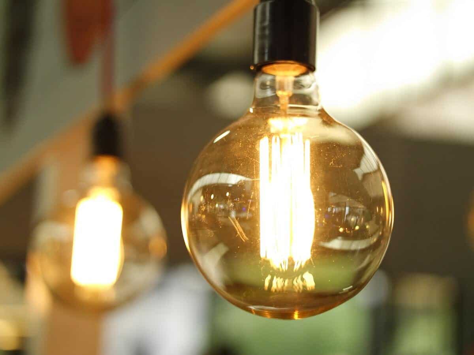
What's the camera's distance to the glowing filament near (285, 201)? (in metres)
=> 0.605 m.
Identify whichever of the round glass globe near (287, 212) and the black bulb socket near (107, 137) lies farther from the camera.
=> The black bulb socket.
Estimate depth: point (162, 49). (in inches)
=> 49.6 in.
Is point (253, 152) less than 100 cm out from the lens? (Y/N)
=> Y.
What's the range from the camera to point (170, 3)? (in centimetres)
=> 123.1 cm.
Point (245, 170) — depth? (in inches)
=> 24.1 in.
